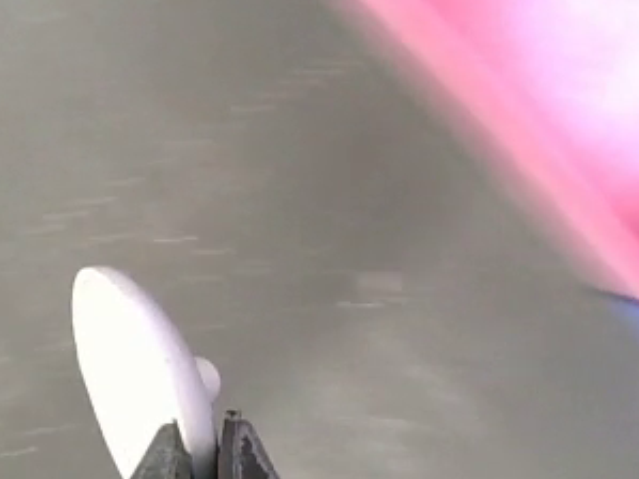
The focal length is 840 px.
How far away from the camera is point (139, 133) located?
1.081 ft

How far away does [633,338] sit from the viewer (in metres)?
0.326

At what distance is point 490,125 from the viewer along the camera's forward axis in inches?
12.21

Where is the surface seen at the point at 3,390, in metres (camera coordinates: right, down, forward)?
(-0.132, 0.063, 0.336)

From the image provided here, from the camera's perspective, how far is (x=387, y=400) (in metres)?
0.330

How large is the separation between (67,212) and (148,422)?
8.05 inches

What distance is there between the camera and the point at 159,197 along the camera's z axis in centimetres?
33.0

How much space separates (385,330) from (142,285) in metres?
0.098

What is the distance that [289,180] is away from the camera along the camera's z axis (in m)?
0.328

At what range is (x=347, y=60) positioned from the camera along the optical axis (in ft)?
1.068

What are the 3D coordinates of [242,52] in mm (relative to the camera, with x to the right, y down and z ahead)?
(-30, -71, 327)

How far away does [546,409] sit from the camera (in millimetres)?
328

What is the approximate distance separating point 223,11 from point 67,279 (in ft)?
0.398

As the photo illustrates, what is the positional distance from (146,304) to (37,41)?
225mm

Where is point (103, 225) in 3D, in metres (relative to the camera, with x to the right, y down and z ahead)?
(-0.087, -0.006, 0.332)

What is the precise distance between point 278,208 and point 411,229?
0.169ft

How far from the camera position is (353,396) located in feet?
1.085

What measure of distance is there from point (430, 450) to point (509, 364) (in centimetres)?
4.5
